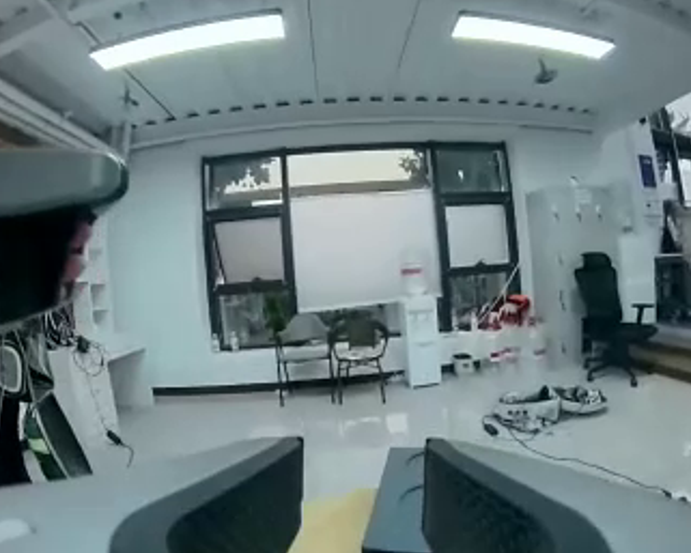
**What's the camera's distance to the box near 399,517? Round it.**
approx. 0.3 m

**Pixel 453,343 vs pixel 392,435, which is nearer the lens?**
pixel 392,435

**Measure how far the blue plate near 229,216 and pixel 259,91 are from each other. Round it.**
blue plate not found

